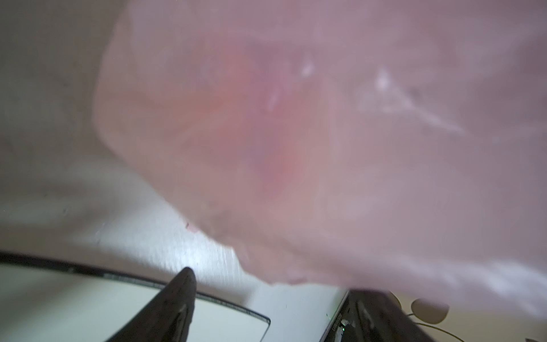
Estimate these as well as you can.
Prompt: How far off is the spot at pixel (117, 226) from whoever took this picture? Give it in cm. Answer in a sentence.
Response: The distance between the lens and the spot at pixel (117, 226) is 11.3 centimetres.

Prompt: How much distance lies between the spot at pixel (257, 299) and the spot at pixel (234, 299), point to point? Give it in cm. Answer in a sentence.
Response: Between the spot at pixel (257, 299) and the spot at pixel (234, 299), the distance is 3.6 centimetres.

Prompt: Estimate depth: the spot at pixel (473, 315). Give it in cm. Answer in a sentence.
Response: From where the picture was taken, the spot at pixel (473, 315) is about 50.3 centimetres away.

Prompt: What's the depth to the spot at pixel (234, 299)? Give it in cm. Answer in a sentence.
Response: The distance from the camera to the spot at pixel (234, 299) is 18.4 centimetres.

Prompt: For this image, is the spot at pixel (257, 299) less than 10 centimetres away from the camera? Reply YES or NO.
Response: NO

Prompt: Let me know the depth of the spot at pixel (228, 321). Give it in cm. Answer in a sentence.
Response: The distance between the lens and the spot at pixel (228, 321) is 16.7 centimetres.

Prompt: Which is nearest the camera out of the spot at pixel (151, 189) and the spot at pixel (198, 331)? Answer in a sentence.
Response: Measured from the camera, the closer of the spot at pixel (151, 189) and the spot at pixel (198, 331) is the spot at pixel (151, 189).

